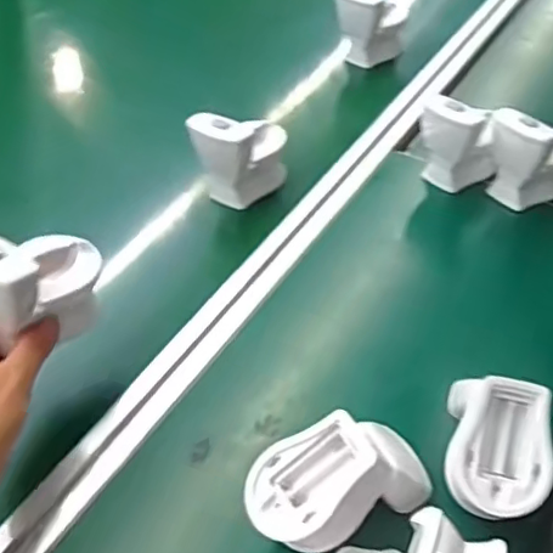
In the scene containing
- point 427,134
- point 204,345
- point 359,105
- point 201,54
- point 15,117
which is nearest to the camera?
point 204,345

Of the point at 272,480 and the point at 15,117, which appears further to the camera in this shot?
the point at 15,117

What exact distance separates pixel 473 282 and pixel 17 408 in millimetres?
432

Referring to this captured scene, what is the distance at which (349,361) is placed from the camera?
0.666 metres

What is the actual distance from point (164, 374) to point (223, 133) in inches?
9.44

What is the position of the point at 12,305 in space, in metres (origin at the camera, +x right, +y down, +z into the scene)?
(-0.177, 0.021, 0.486)

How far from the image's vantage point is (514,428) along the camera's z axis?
460 mm

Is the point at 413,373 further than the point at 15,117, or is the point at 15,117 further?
the point at 15,117

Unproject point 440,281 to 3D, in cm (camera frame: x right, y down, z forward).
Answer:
(16.5, 0.5, 69.0)

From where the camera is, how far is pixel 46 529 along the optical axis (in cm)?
49.0

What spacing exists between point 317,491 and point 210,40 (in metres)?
2.066

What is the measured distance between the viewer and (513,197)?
27.46 inches

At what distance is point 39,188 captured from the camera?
156.7cm

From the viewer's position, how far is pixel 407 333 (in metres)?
0.676

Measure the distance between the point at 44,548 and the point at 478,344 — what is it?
41.7cm

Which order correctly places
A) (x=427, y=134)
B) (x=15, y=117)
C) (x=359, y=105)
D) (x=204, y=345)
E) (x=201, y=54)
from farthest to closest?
1. (x=201, y=54)
2. (x=15, y=117)
3. (x=359, y=105)
4. (x=427, y=134)
5. (x=204, y=345)

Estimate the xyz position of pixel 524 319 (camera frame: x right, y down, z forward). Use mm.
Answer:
(241, 42, 661)

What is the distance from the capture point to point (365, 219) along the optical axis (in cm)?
70.8

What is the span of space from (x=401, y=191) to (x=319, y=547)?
1.309ft

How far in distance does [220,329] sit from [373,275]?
0.173 metres

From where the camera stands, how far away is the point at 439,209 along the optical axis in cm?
72.0

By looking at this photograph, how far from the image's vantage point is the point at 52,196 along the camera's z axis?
1.617m

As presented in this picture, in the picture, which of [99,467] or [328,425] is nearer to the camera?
[328,425]
